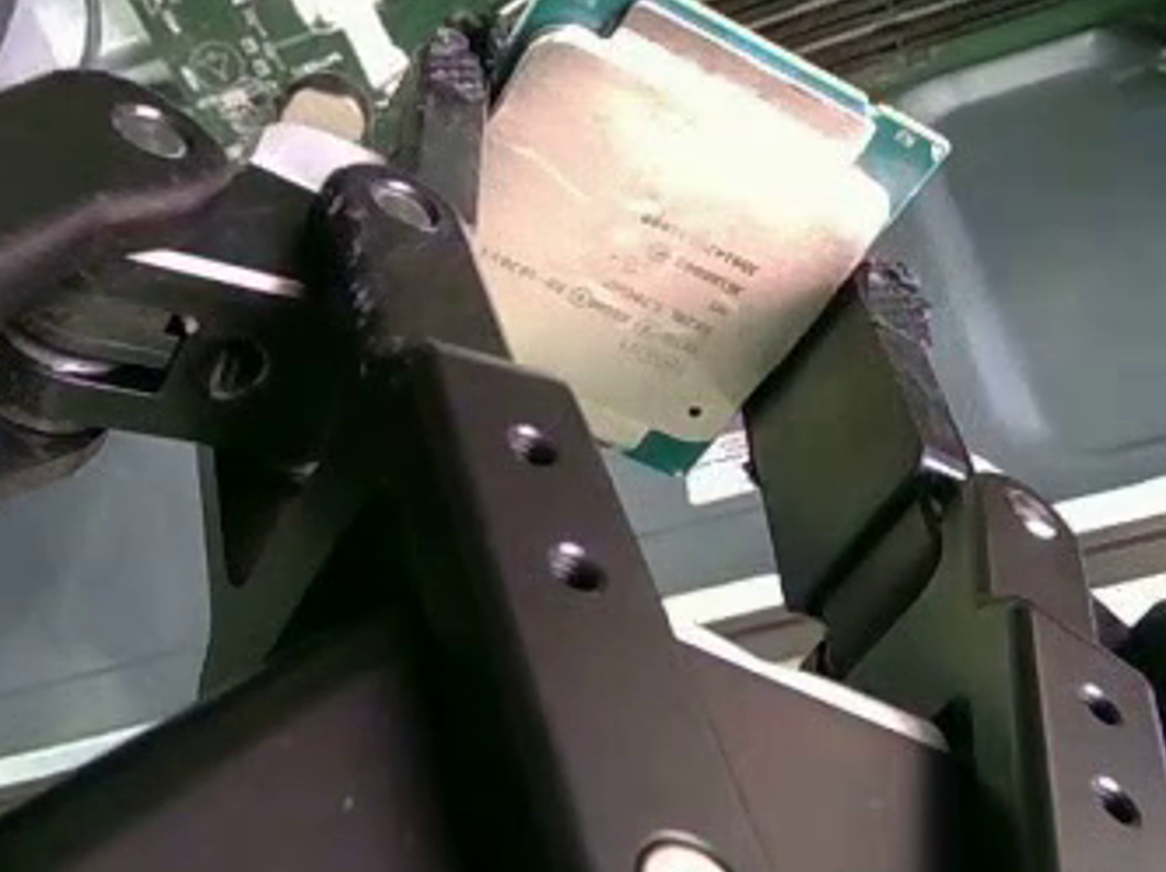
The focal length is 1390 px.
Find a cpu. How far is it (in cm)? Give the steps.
Pixel: (681, 257)
Opposite edges: (488, 62), (811, 320)
Size in pixels = √((811 − 488)² + (320 − 62)²) = 413 px
Real size ≈ 4.5 cm
Distance = focal length × real size ÷ size in pixels = 1390 × 4.5 ÷ 413 = 15.1 cm
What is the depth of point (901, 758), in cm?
8.8
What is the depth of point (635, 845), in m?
0.064
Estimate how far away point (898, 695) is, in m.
0.107
